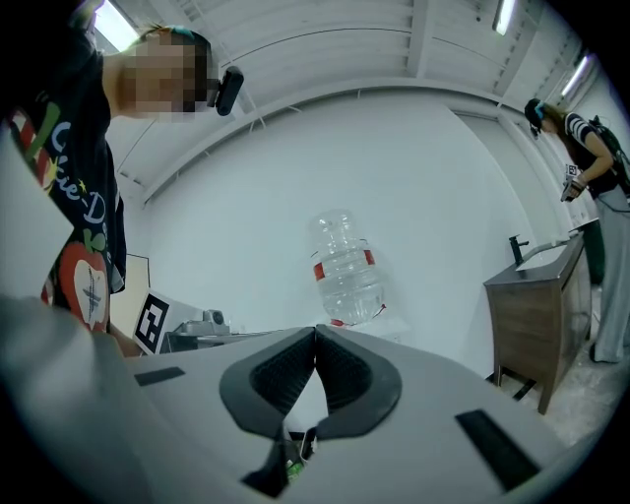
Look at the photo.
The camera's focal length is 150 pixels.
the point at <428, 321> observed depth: 0.644 m
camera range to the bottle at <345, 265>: 0.518 m
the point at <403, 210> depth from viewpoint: 0.806 m
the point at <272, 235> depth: 0.937 m
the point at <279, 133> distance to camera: 1.194 m
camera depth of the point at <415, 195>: 0.809 m
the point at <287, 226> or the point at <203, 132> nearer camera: the point at <287, 226>
